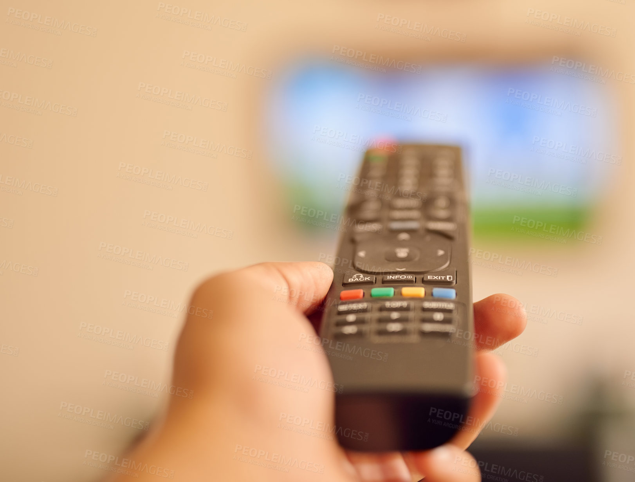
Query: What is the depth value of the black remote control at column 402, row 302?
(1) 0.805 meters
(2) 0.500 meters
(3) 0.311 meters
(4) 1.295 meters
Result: (3)
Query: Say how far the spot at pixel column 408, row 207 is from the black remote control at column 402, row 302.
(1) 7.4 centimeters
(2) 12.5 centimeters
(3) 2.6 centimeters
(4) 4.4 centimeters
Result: (1)
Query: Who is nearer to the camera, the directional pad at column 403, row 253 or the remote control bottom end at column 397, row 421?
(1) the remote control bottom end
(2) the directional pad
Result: (1)
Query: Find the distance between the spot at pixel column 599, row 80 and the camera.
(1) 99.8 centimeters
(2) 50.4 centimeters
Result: (2)
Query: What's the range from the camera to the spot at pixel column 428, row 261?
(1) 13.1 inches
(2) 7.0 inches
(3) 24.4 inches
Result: (1)
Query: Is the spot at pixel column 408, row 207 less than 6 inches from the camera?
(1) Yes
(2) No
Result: (2)
